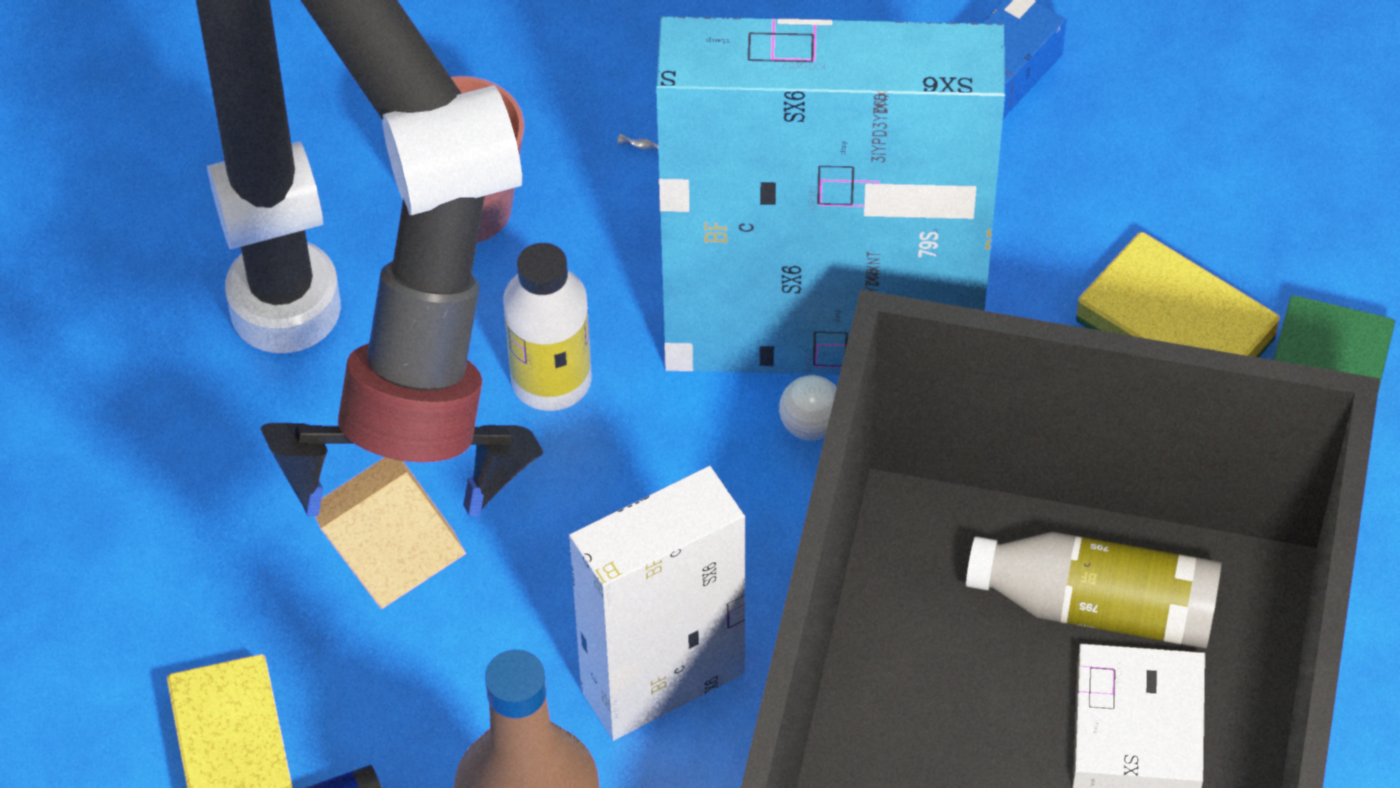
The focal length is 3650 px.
Say whether the box @ (1138, 718) is located less than 0.9 m from the camera that shot this. Yes or no? Answer: No.
From this vantage point, how far off is the bottle @ (547, 330)? Answer: 2.20 m.
what is distance of the spot at (248, 299) to the camera Answer: 2.27 m.
